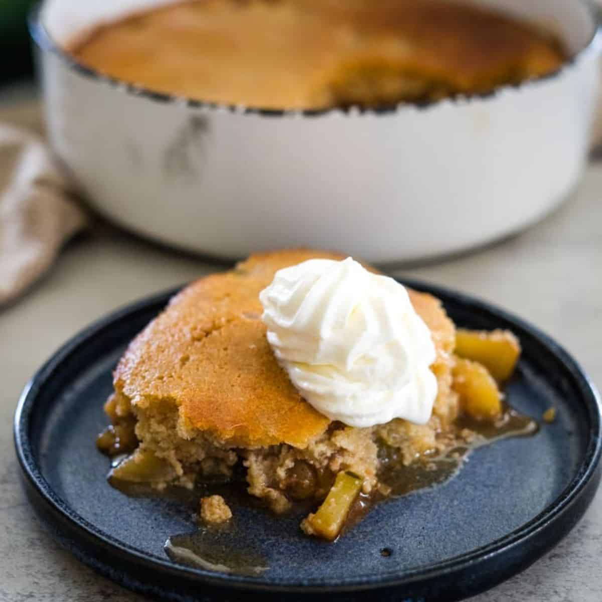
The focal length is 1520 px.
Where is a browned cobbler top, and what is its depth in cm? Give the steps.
Location: (235, 358)
Endpoints: (114, 375), (454, 330)
Apparent size = √((454 − 114)² + (375 − 330)²) = 343 px
Real size ≈ 10.9 cm
Depth = focal length × real size / apparent size = 1520 × 10.9 / 343 = 48.3 cm
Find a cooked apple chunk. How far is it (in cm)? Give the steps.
Location: (334, 507)
Endpoints: (316, 535), (355, 474)
Apparent size = √((355 − 316)² + (535 − 474)²) = 72 px
Real size ≈ 2.2 cm
Depth = focal length × real size / apparent size = 1520 × 2.2 / 72 = 46.4 cm
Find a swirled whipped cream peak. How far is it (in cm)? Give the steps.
Location: (351, 342)
Endpoints: (276, 273), (429, 417)
Apparent size = √((429 − 276)² + (417 − 273)²) = 210 px
Real size ≈ 6.4 cm
Depth = focal length × real size / apparent size = 1520 × 6.4 / 210 = 46.3 cm
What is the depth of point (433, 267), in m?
0.636
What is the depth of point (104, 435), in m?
0.498
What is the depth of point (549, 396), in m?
0.520
